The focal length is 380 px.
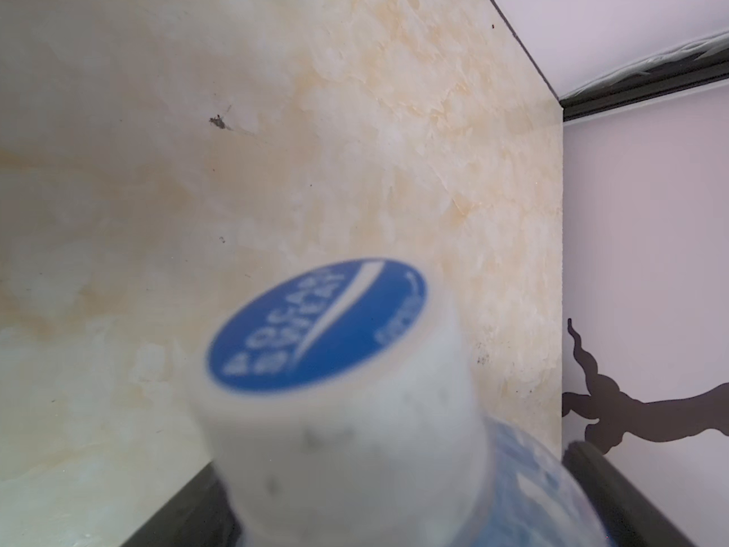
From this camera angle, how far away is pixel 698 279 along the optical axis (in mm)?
517

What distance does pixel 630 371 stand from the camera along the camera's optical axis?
57.0 cm

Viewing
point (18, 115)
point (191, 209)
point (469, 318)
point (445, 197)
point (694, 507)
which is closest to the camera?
point (18, 115)

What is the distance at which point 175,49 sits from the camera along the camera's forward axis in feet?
0.64

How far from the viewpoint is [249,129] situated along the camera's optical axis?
223 mm

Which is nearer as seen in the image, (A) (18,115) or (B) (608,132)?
(A) (18,115)

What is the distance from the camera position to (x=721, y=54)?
1.683 ft

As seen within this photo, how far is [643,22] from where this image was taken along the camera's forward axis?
506 millimetres

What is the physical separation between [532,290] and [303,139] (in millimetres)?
389

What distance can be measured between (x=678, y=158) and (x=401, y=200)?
1.782 feet

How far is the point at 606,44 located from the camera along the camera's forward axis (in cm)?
55.2

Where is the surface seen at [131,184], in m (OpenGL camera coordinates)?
(-0.106, 0.039, -0.183)

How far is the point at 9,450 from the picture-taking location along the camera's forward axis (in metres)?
0.16

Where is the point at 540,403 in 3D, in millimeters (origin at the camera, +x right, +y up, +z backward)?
(246, -168, -512)

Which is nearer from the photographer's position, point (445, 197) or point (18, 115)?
point (18, 115)

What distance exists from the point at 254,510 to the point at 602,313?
0.67 m

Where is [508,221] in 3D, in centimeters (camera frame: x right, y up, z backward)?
(18.3, 6.2, -45.8)

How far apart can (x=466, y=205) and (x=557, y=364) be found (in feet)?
1.07

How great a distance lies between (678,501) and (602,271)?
12.86 inches

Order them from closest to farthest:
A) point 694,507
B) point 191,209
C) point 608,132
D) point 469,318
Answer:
point 191,209
point 469,318
point 694,507
point 608,132

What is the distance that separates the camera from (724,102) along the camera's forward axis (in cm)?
51.5

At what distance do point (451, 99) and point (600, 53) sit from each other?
0.40m
